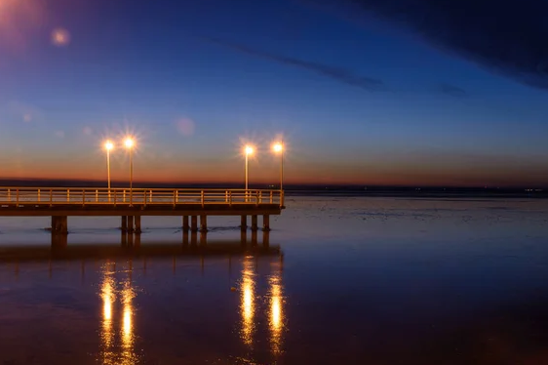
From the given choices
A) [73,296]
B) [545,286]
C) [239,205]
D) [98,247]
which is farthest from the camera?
[239,205]

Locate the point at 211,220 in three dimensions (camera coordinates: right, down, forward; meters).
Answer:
(-6.81, 4.07, 59.36)

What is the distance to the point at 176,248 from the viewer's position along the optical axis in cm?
3336

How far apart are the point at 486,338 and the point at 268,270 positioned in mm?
12436

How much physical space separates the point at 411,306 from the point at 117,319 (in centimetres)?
951

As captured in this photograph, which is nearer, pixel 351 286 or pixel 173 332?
pixel 173 332

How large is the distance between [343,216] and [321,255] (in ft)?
124

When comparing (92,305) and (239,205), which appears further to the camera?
(239,205)

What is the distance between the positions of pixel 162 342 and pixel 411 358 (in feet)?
20.1

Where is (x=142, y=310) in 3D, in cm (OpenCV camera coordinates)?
(-408, 399, 1706)

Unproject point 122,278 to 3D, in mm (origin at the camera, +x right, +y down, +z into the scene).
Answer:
(-6255, 3965, 22639)

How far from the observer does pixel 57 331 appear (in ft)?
48.2

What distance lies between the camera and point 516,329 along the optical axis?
1575 centimetres

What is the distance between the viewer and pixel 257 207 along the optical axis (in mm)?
41257

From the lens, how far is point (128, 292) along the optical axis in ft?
65.1

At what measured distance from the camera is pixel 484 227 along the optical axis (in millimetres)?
51859

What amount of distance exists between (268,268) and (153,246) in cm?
1083

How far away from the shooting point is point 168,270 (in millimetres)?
24951

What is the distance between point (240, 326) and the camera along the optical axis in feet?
50.4

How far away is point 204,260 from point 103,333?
46.4ft

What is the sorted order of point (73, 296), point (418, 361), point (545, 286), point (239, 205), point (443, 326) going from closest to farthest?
point (418, 361) < point (443, 326) < point (73, 296) < point (545, 286) < point (239, 205)

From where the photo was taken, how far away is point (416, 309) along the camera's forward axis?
18.0 m
